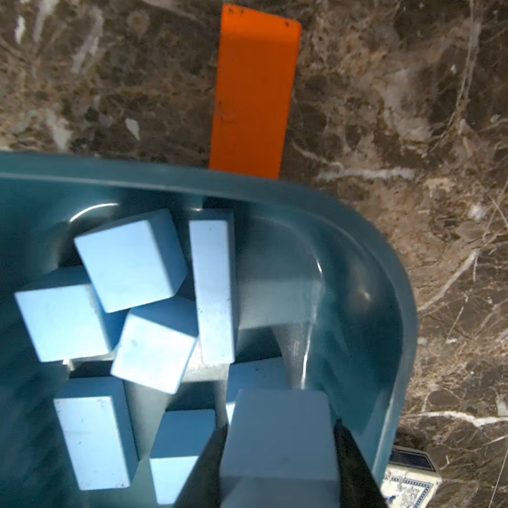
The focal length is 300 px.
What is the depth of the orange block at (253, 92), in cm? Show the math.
Actual span ≈ 2.9 cm
Endpoints: (216, 86), (290, 98)
Apparent span = sqrt((290 - 216)^2 + (98 - 86)^2) = 75 px
Depth = focal length * actual span / apparent span = 300 * 2.9 / 75 = 11.6 cm
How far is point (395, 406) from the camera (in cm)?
10.2
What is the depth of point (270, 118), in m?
0.119
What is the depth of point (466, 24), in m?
0.127
